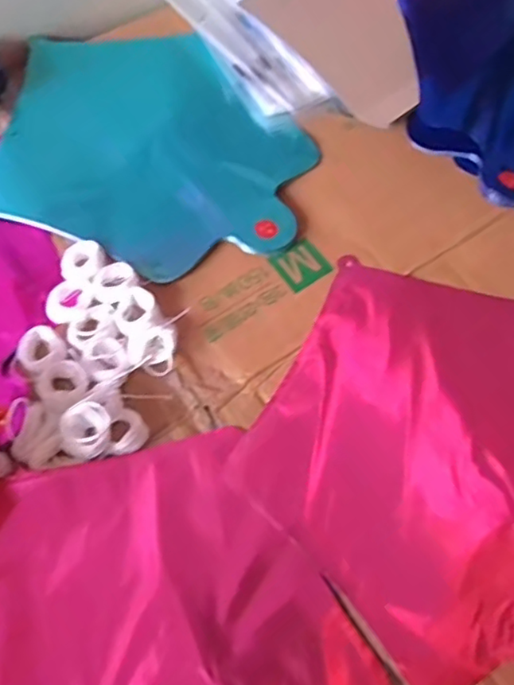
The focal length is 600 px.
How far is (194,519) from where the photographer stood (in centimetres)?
33.6

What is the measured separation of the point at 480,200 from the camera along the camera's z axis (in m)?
0.424

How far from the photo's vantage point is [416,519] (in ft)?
1.141

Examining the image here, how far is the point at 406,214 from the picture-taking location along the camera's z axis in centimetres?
41.8

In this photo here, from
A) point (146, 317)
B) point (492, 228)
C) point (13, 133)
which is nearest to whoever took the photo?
point (146, 317)

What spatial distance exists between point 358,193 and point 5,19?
490 millimetres

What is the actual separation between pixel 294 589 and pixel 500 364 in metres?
0.188

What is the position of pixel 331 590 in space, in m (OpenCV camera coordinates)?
(0.041, 0.134, 0.326)

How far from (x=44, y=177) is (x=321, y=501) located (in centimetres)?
30.0

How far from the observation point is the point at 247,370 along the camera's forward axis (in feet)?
1.230

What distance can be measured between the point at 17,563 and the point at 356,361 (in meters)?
0.225

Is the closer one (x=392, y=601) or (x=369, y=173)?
(x=392, y=601)

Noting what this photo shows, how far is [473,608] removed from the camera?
32.6 cm

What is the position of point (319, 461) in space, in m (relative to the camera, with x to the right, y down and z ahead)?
(0.037, 0.070, 0.357)

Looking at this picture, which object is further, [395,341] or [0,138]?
[0,138]

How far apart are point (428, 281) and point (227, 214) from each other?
5.70 inches

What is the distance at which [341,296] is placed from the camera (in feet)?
1.287

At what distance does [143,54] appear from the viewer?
1.589 ft

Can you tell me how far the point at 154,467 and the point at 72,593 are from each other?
7.6 centimetres

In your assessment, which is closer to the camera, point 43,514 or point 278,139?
point 43,514

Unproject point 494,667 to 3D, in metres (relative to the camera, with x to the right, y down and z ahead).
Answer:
(0.124, 0.170, 0.314)

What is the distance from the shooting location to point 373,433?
36.6 cm

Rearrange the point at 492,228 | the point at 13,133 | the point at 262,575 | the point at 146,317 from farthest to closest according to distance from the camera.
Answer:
the point at 13,133
the point at 492,228
the point at 146,317
the point at 262,575
